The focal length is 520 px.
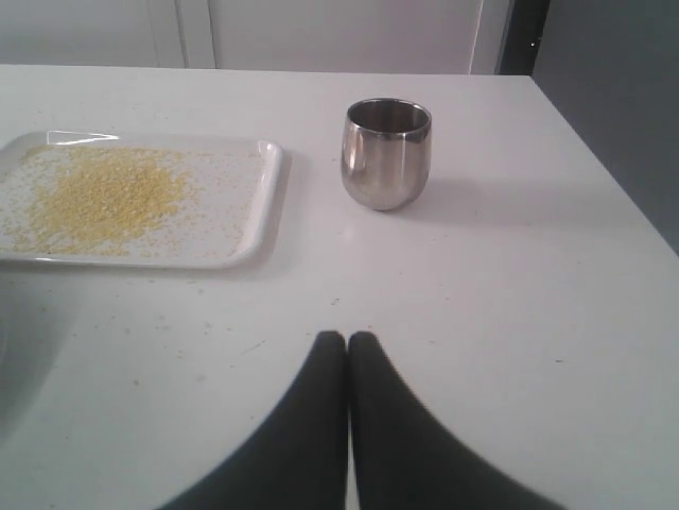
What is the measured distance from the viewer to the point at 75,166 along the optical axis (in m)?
0.49

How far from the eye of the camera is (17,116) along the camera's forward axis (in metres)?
0.58

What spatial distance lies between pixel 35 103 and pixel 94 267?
1.112ft

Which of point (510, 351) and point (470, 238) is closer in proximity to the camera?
point (510, 351)

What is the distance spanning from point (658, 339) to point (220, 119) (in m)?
0.47

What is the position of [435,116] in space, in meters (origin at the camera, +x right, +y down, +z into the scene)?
(0.113, -0.139, 0.612)

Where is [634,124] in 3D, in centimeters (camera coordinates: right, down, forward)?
(27.9, -10.3, 49.6)

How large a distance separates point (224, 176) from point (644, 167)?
380 mm

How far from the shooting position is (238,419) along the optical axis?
0.942 feet

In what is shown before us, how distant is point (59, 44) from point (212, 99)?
676 mm

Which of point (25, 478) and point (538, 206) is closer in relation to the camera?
point (25, 478)

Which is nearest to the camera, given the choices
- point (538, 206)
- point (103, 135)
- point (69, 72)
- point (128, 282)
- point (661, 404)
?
point (661, 404)

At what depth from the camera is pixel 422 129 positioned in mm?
404

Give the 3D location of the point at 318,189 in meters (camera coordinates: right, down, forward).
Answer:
(-0.018, -0.041, 0.477)

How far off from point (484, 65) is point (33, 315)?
103.7 centimetres

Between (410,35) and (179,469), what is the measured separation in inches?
40.07

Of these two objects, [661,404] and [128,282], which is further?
[128,282]

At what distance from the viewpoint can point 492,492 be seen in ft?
0.22

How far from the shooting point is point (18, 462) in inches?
10.43

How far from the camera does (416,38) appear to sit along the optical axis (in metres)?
1.10

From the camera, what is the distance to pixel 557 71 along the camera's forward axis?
694 millimetres

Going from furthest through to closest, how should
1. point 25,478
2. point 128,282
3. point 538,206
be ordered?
point 538,206 > point 128,282 > point 25,478

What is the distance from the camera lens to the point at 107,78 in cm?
68.5
